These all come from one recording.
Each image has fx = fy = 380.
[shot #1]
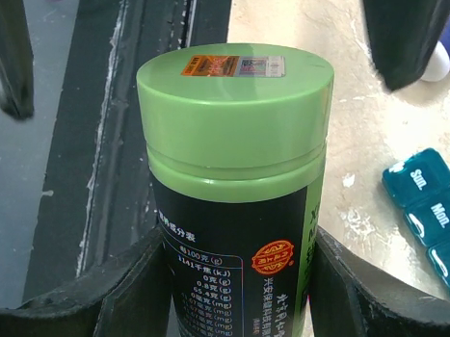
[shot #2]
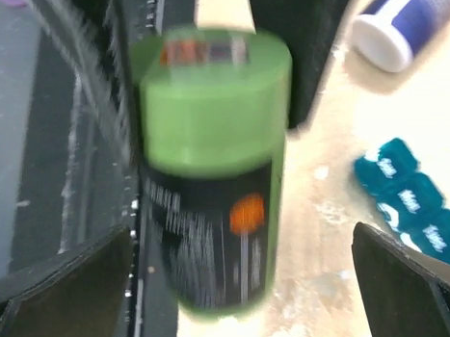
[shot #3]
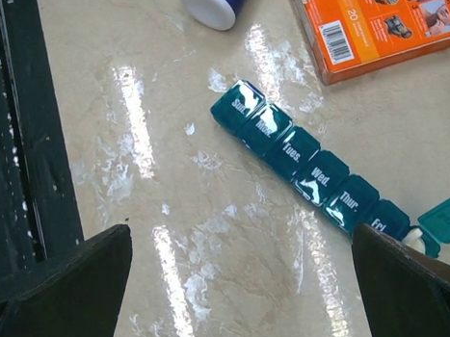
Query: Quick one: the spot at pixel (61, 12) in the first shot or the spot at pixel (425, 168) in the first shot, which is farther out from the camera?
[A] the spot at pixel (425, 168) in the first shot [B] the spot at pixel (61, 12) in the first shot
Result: [B] the spot at pixel (61, 12) in the first shot
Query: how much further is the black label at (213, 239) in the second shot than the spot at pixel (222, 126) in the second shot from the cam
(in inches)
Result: 0.9 inches.
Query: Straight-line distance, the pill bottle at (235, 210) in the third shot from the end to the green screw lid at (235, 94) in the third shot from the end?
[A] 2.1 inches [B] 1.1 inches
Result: [B] 1.1 inches
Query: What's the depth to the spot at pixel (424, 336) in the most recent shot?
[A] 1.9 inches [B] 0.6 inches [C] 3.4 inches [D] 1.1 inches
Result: [C] 3.4 inches
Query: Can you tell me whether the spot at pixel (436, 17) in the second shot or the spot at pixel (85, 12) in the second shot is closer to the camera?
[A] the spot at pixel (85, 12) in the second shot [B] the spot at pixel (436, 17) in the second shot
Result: [A] the spot at pixel (85, 12) in the second shot
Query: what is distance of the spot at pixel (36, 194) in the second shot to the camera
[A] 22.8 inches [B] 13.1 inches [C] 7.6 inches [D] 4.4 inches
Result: [B] 13.1 inches
